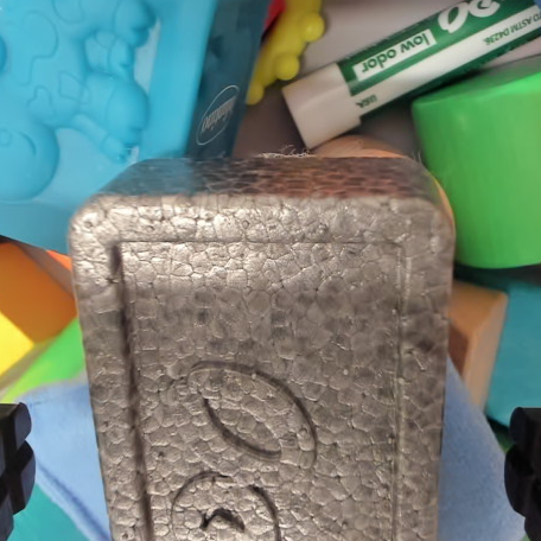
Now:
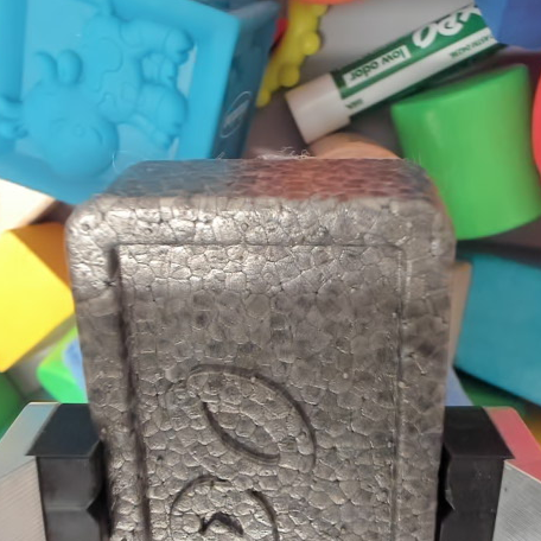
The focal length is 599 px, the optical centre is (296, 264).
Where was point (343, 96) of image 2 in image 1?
[353, 92]
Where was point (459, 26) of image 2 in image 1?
[496, 6]
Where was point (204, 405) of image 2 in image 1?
moved
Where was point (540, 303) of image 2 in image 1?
out of view
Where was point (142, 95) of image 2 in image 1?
[87, 89]
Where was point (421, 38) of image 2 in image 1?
[449, 21]
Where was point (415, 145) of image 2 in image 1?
[443, 151]
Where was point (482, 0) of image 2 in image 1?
out of view
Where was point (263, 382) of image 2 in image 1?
moved
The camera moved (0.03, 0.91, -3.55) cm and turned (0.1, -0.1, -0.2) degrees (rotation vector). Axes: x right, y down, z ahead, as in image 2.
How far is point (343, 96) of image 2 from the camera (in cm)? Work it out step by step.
Match in image 1: (353, 92)
Lens distortion: small
With the camera's turn undone = (353, 92) rotated by (-0.1, 0.1, 0.2) degrees = (355, 93)
Parallax in x = 355 - 343 = 12 px
Pixels from centre = 355 - 296 = 59 px
Depth = (focal length * move right - pixels from centre * move ahead) / parallax = (599 * 0.03 - 59 * (-3.55)) / 12 = (17.97 - (-209.45)) / 12 = 227.42 / 12 = 19.0 cm
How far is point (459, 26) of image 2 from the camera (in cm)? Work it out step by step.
Match in image 1: (496, 6)
Lens distortion: small
With the camera's turn undone = (496, 6) rotated by (-0.1, 0.1, 0.2) degrees = (498, 8)
Parallax in x = 498 - 459 = 39 px
Pixels from centre = 498 - 296 = 202 px
Depth = (focal length * move right - pixels from centre * move ahead) / parallax = (599 * 0.03 - 202 * (-3.55)) / 39 = (17.97 - (-717.1)) / 39 = 735.07 / 39 = 18.8 cm
